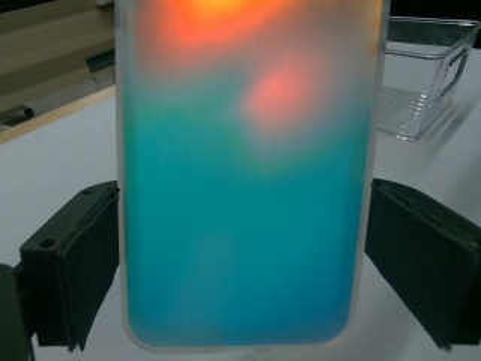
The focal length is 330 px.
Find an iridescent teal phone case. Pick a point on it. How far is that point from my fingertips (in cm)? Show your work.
Where the fingertips would meet: pixel (238, 202), depth ~ 11.4 cm
Iridescent teal phone case: pixel (247, 72), depth ~ 8.0 cm
Ahead = object depth - fingertip depth = 8.0 - 11.4 = -3.4 cm
Right of the fingertips ~ -0.1 cm
Down from the fingertips ~ -3.4 cm
Straight-line distance = sqrt(ahead**2 + right**2 + down**2) = sqrt((-3.4)**2 + (-0.1)**2 + (-3.4)**2) = 4.8 cm
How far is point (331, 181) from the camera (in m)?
0.086
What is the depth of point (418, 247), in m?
0.077
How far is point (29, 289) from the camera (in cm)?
6.5
